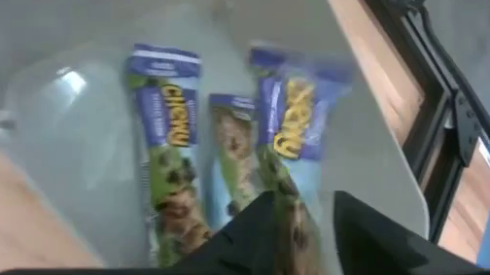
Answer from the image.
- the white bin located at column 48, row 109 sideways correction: Left 117 mm
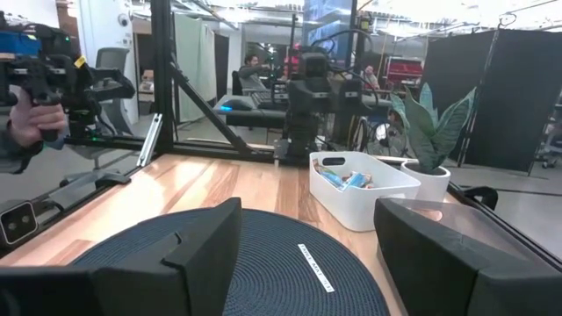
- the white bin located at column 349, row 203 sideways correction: Right 100 mm
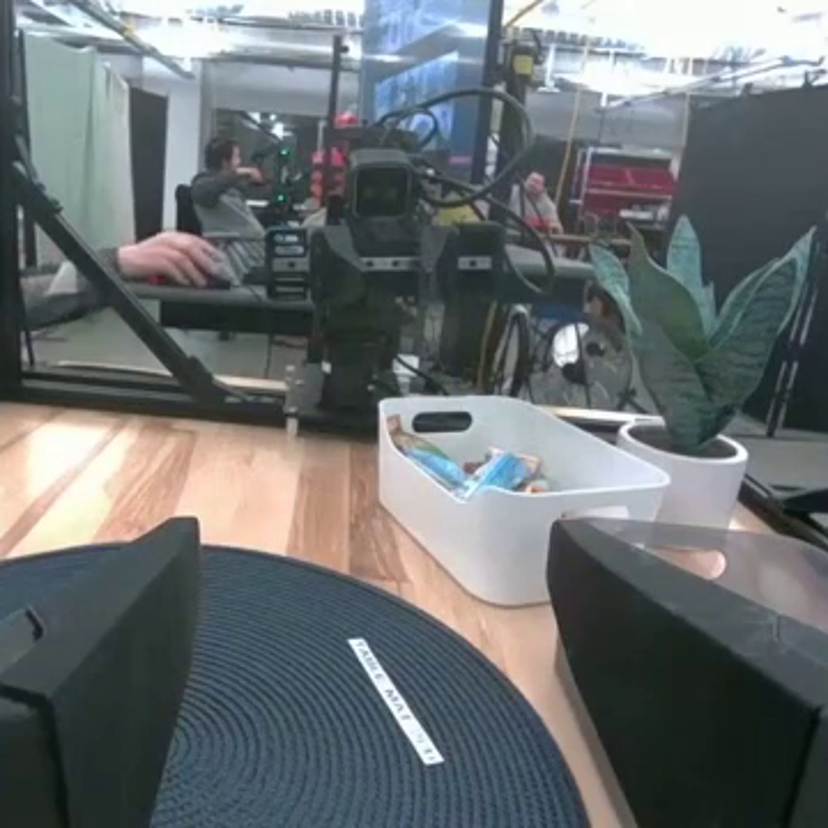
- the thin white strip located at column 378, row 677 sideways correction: Right 27 mm
